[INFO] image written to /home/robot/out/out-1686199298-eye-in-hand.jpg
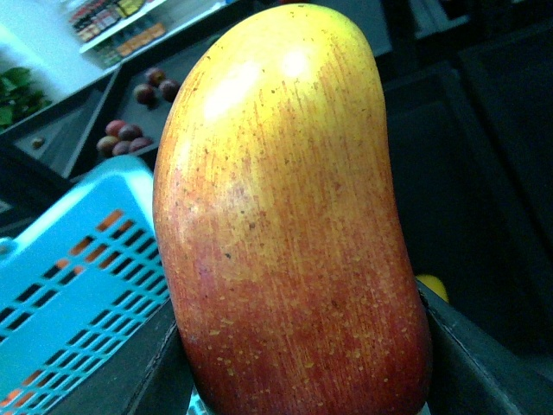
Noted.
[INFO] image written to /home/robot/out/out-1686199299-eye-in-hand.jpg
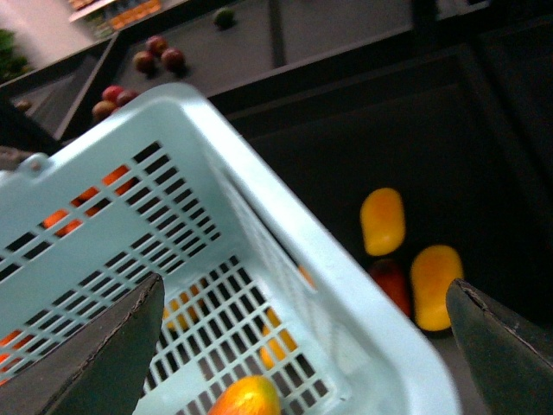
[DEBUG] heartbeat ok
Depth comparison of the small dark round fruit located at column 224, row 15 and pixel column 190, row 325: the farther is the small dark round fruit located at column 224, row 15.
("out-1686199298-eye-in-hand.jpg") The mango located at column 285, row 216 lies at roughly 6.2 cm from the camera.
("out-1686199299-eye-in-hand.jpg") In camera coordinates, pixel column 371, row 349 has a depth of 15.4 cm.
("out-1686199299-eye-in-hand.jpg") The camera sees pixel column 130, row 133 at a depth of 26.5 cm.
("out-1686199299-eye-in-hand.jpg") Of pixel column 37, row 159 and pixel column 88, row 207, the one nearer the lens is pixel column 37, row 159.
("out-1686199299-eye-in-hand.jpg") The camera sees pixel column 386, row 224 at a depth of 52.7 cm.
